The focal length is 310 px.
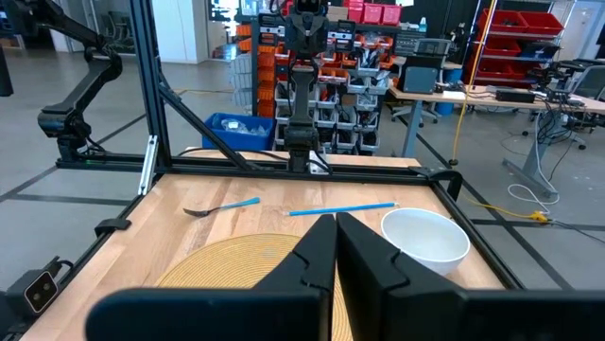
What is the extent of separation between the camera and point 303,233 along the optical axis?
2.041 feet

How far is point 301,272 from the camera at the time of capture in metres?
0.06

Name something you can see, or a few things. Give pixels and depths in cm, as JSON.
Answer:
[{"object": "fork", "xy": [224, 206], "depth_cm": 69.2}]

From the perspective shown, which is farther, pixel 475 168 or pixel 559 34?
pixel 559 34

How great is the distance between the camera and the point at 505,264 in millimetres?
548

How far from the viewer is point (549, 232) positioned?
2.07 meters

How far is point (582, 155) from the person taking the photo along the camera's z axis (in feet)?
10.97

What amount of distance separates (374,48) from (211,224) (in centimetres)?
193.3

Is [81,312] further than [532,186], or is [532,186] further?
[532,186]

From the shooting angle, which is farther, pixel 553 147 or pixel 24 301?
pixel 553 147

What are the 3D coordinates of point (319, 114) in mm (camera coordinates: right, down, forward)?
(123, -445, 2380)

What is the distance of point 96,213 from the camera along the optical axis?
76.06 inches

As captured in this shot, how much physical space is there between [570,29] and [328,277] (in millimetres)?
6274

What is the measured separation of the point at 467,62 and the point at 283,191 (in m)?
4.04

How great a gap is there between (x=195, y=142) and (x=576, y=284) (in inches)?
115.98

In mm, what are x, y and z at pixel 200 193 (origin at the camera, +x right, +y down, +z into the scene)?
(-250, 54, 735)

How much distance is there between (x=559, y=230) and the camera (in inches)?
82.66

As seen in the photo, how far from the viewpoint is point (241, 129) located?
2438mm
